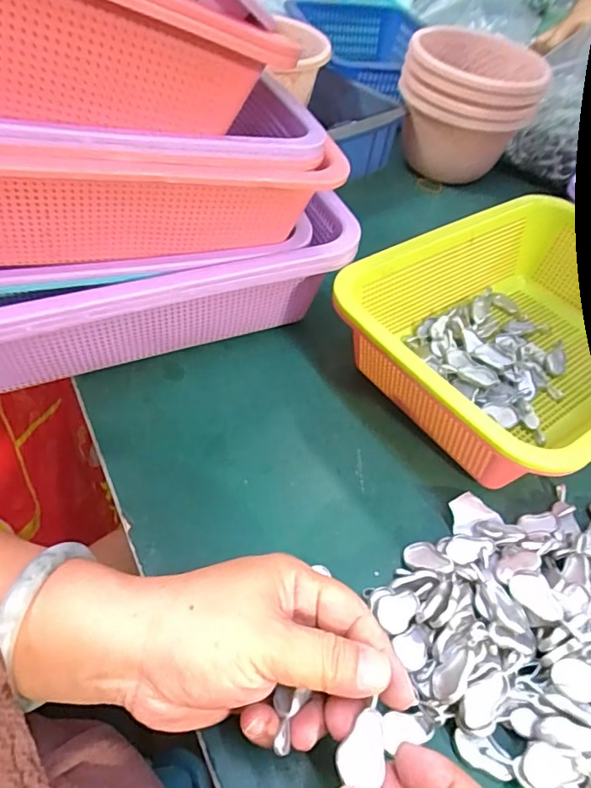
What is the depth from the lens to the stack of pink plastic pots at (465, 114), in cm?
62.5
